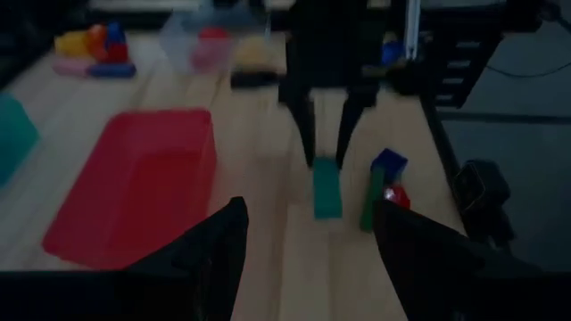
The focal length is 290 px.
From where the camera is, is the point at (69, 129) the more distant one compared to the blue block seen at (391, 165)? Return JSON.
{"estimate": true}
